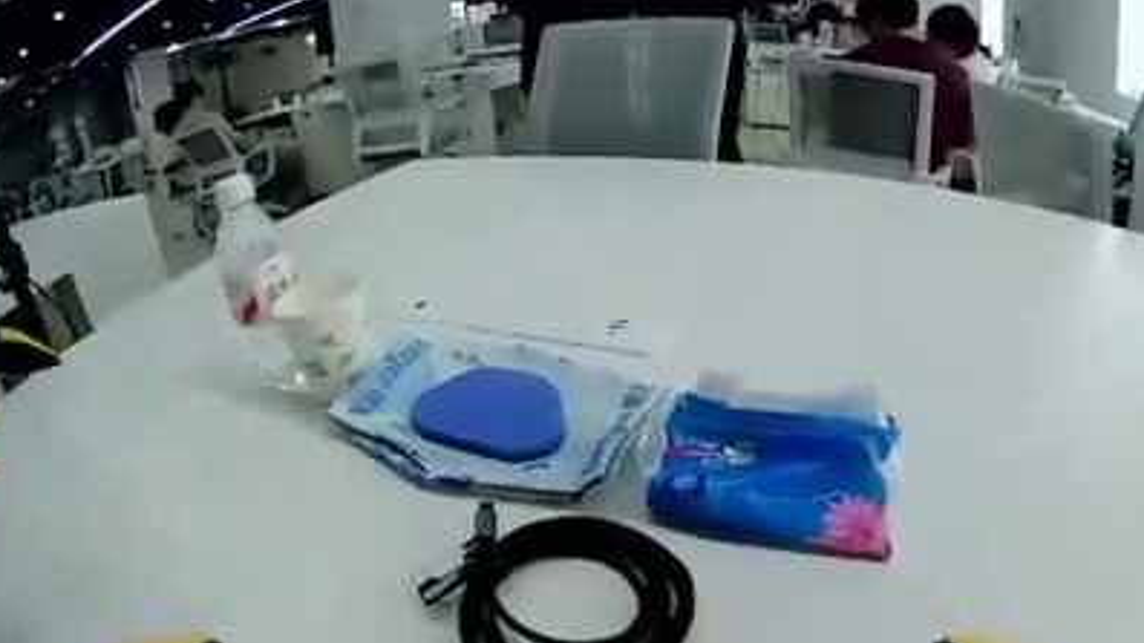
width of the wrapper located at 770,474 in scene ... 7.9 cm
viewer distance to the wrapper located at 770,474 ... 30.4 cm
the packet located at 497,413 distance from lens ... 39.7 cm
